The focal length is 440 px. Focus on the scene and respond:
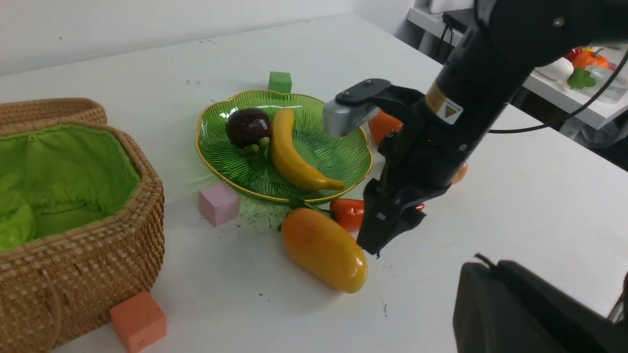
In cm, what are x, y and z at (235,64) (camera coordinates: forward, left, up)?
(81.2, 14.9, 21.5)

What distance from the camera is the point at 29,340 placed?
0.37 metres

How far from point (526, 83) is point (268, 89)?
2.033ft

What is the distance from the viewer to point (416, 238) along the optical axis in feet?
1.86

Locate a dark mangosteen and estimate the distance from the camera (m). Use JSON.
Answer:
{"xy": [248, 127], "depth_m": 0.587}

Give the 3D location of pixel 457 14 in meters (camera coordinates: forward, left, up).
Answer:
(1.145, -0.360, 0.430)

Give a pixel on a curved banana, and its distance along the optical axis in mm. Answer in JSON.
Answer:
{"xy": [289, 152], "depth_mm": 577}

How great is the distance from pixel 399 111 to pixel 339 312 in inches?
9.27

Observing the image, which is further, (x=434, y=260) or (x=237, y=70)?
(x=237, y=70)

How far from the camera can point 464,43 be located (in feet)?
1.03

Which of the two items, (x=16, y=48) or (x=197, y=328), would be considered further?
(x=16, y=48)

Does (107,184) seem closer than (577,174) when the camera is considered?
Yes

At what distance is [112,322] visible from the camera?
1.300 feet

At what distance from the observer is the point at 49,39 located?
0.69 meters

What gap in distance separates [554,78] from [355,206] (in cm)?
70.3

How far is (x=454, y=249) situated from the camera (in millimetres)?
567

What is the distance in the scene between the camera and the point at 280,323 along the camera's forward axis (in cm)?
45.8

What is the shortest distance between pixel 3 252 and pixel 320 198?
1.098 ft

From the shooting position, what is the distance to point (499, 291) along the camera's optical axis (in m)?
0.10
